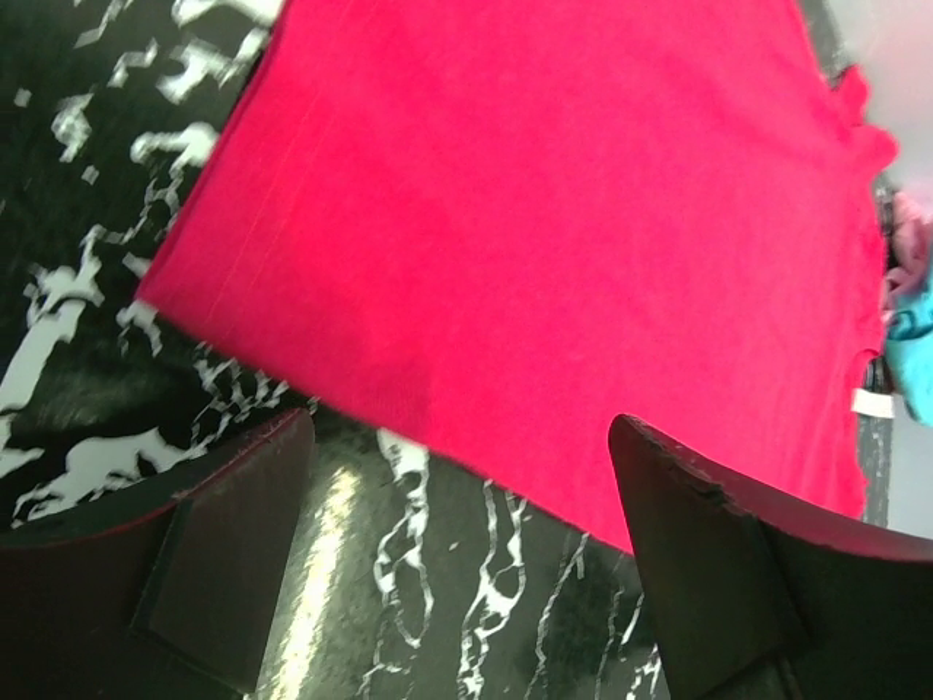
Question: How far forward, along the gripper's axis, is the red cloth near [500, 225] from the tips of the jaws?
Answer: 0.094 metres.

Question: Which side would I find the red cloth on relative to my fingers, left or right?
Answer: Right.

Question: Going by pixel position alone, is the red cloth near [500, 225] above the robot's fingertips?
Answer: Yes.

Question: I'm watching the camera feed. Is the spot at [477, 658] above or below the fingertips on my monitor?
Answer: Below.

